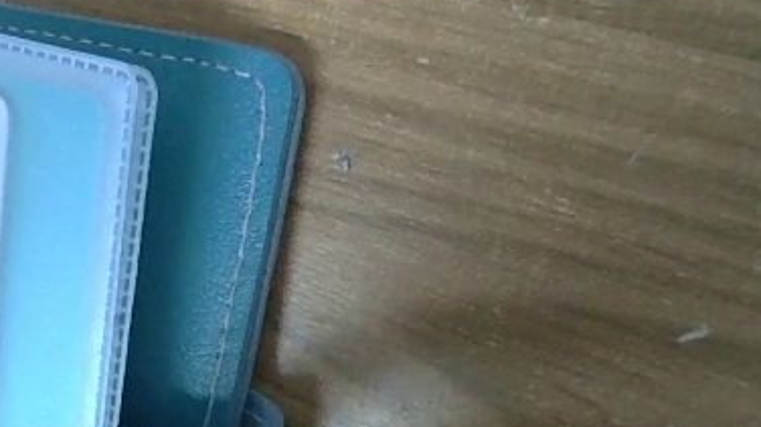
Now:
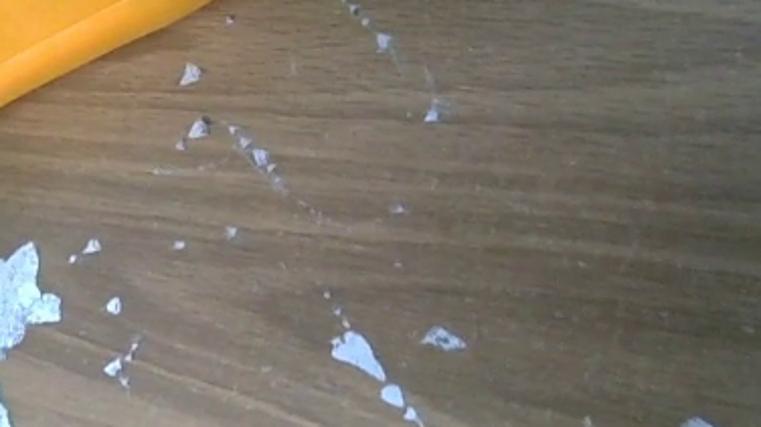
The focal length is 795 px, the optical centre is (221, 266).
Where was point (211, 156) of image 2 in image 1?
out of view
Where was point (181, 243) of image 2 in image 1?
out of view
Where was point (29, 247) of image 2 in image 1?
out of view
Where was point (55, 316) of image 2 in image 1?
out of view
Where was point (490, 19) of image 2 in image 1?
out of view
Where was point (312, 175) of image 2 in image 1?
out of view
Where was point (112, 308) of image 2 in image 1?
out of view
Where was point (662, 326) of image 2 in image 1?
out of view
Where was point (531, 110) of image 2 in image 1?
out of view
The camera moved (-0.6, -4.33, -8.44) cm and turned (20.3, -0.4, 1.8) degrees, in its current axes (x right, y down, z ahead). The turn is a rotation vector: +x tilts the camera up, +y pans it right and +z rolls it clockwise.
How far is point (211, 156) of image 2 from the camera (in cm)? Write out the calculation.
In image 1: out of view, so can't triangulate
Depth by eye ≈ 19.9 cm
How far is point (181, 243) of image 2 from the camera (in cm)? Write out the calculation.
In image 1: out of view, so can't triangulate
Depth by eye ≈ 20.0 cm
